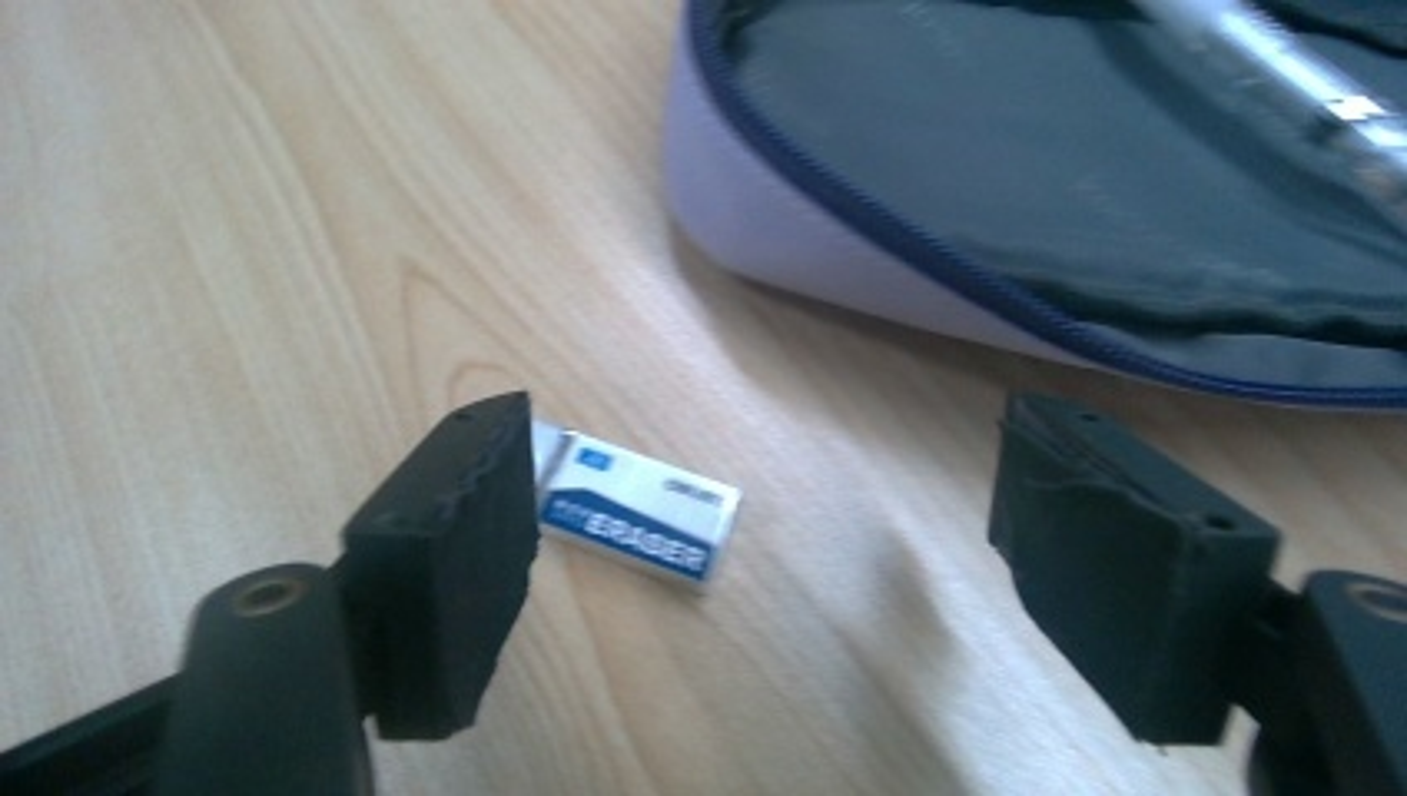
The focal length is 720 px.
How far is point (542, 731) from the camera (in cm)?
11.7
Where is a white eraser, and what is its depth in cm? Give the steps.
Pixel: (628, 505)
Edge pixels: (606, 552), (641, 455)
Size in pixels = √((641 - 606)² + (552 - 455)²) = 103 px
Real size ≈ 1.7 cm
Depth = focal length × real size / size in pixels = 720 × 1.7 / 103 = 11.9 cm
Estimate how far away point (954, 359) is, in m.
0.144
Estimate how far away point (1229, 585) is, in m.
0.065
